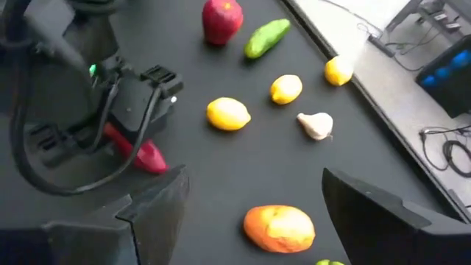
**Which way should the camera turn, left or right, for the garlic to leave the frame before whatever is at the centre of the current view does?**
left

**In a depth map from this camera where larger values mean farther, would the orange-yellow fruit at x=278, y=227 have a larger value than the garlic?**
no

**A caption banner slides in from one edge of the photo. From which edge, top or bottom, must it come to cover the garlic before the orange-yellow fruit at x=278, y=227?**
top

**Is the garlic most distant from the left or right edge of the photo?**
left

